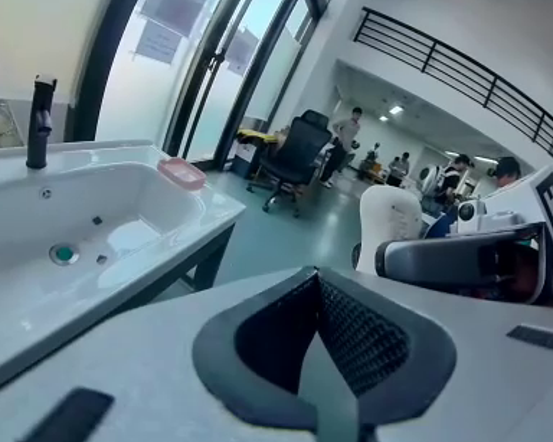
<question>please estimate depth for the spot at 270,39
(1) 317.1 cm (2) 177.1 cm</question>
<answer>(2) 177.1 cm</answer>
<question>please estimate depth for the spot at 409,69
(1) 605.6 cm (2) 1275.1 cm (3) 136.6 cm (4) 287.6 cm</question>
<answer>(4) 287.6 cm</answer>
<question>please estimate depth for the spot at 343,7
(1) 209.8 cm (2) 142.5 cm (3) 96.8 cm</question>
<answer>(1) 209.8 cm</answer>
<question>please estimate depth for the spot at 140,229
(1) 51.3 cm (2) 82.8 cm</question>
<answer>(1) 51.3 cm</answer>
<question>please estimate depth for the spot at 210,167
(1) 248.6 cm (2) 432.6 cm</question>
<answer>(1) 248.6 cm</answer>
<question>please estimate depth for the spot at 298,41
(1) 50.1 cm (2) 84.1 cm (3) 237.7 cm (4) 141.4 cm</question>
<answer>(3) 237.7 cm</answer>
